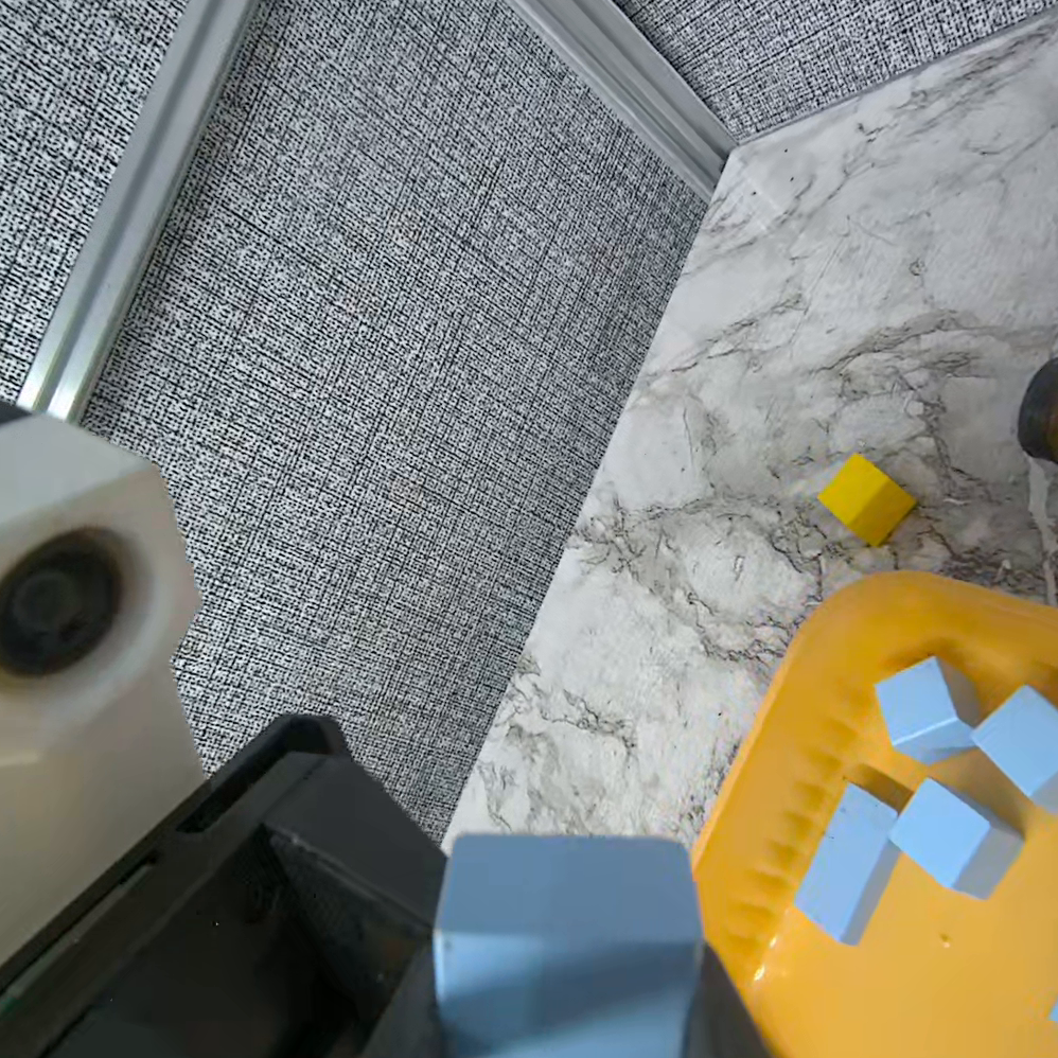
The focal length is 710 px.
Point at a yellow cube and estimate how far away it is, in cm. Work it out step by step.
Pixel: (858, 496)
Endpoints: (836, 476), (896, 525)
Size in pixels = √((896 - 836)² + (525 - 476)²) = 77 px
Actual size ≈ 4.2 cm
Distance = focal length · actual size / size in pixels = 710 · 4.2 / 77 = 38.7 cm
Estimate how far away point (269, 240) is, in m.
0.57
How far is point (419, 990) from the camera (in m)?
0.09
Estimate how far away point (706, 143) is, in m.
0.70
